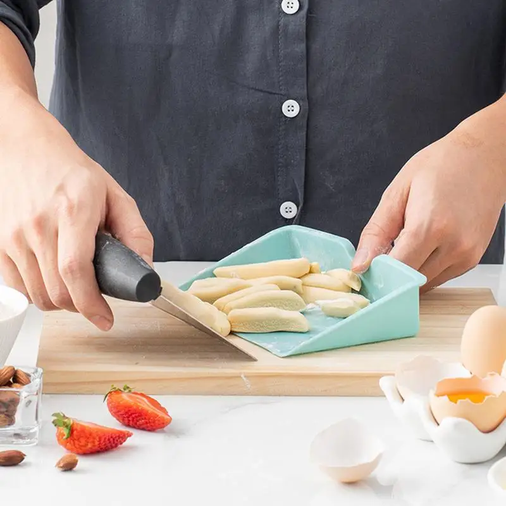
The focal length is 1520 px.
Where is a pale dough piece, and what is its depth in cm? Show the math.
Location: (265, 269)
Edges: (213, 272), (308, 265)
Size in pixels = sqrt((308 - 213)^2 + (272 - 265)^2) = 95 px
Physical size: about 7.3 cm
Distance = focal length * physical size / size in pixels = 1520 * 7.3 / 95 = 116.8 cm
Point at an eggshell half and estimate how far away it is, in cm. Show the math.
Location: (346, 451)
Edges: (310, 449), (382, 452)
Size in pixels = sqrt((382 - 310)^2 + (452 - 449)^2) = 72 px
Physical size: about 4.2 cm
Distance = focal length * physical size / size in pixels = 1520 * 4.2 / 72 = 88.7 cm
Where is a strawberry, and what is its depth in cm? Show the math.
Location: (86, 435)
Edges: (56, 430), (124, 442)
Size in pixels = sqrt((124 - 56)^2 + (442 - 430)^2) = 69 px
Physical size: about 4.1 cm
Distance = focal length * physical size / size in pixels = 1520 * 4.1 / 69 = 90.3 cm
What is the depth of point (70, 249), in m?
0.998
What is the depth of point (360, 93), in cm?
133.2
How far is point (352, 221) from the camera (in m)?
1.368
